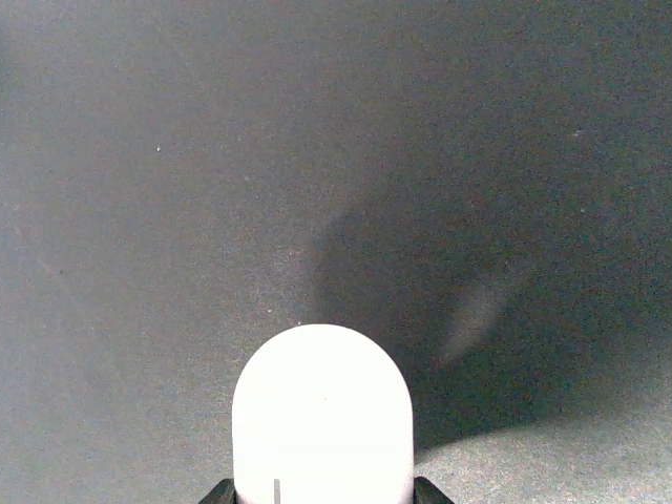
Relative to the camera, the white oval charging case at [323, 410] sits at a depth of 0.096 metres.
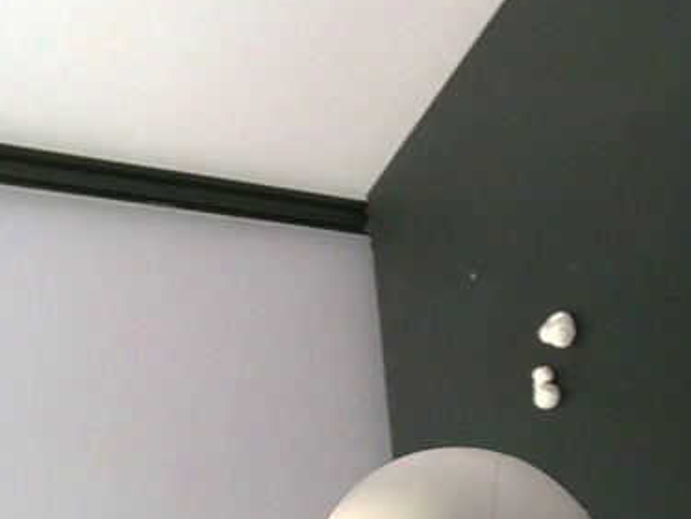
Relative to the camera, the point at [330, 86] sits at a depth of 0.753 metres.
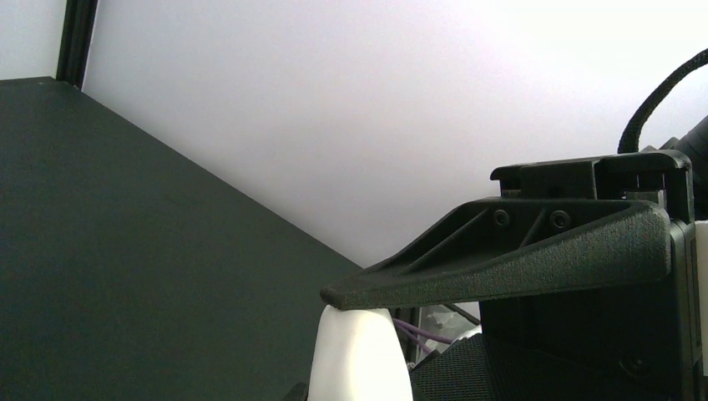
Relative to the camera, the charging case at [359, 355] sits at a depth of 0.092 metres.
